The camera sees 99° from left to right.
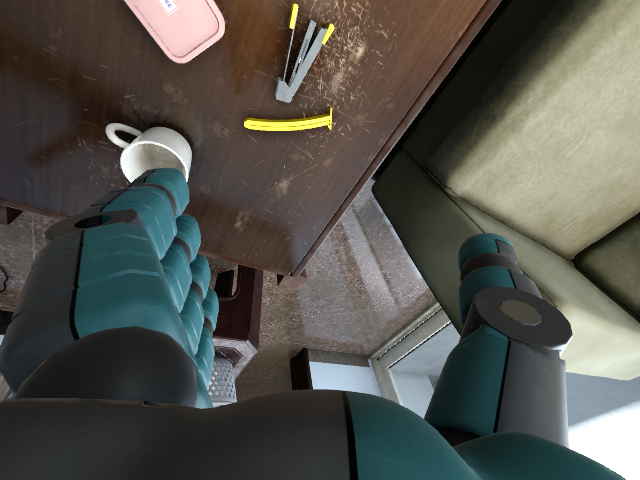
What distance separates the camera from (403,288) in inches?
58.37

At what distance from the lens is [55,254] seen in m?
0.07

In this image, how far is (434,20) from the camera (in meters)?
0.35

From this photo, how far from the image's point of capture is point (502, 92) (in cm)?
55.2

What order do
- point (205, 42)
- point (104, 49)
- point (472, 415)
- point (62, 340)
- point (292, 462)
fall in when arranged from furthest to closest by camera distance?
point (104, 49), point (205, 42), point (472, 415), point (62, 340), point (292, 462)

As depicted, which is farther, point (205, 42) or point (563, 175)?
point (563, 175)

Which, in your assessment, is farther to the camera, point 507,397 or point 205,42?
point 205,42

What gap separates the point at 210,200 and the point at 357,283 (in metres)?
1.03

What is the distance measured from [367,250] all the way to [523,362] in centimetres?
116.1

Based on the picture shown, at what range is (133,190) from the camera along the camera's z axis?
11.4 cm

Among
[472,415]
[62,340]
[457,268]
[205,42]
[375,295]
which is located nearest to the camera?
[62,340]

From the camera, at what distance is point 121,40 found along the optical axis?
0.31 m

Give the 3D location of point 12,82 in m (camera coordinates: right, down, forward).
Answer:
(-0.360, -0.184, 0.322)

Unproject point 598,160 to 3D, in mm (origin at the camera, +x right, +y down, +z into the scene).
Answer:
(609, -174, 601)

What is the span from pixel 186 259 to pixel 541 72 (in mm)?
669

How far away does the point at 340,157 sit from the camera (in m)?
0.46

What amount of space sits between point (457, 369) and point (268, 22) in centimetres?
39.7

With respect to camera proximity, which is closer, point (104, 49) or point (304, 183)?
point (104, 49)

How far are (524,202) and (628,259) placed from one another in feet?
1.25

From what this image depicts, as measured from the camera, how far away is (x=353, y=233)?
3.778 ft

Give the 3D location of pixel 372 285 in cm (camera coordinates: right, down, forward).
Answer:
(27.0, 23.4, 141.6)

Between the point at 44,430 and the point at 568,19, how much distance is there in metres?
0.76

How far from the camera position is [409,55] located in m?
0.38
